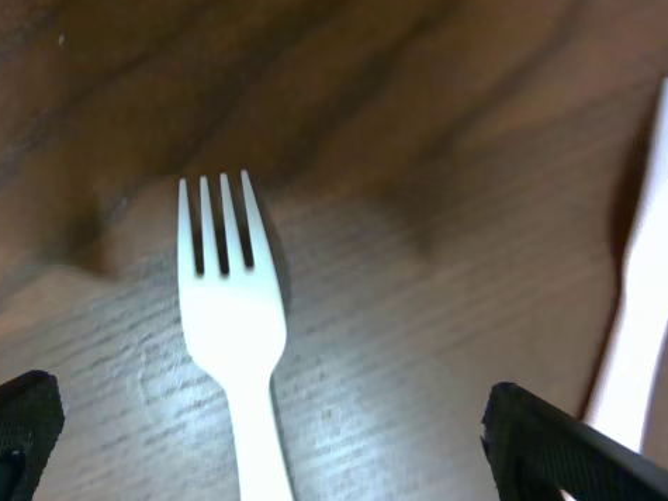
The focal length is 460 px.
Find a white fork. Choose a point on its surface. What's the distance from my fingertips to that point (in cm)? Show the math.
Where the fingertips would meet: at (267, 413), depth ≈ 9.5 cm
White fork: at (231, 303), depth ≈ 11.4 cm
Forward = object depth - fingertip depth = 11.4 - 9.5 = 1.9 cm
Right of the fingertips ≈ -0.9 cm
Down from the fingertips ≈ -2.1 cm
Distance = √(forward² + right² + down²) = √(1.9² + (-0.9)² + (-2.1)²) = 3.0 cm
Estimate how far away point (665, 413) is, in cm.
13.6
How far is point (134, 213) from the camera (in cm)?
11.6
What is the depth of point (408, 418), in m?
0.134
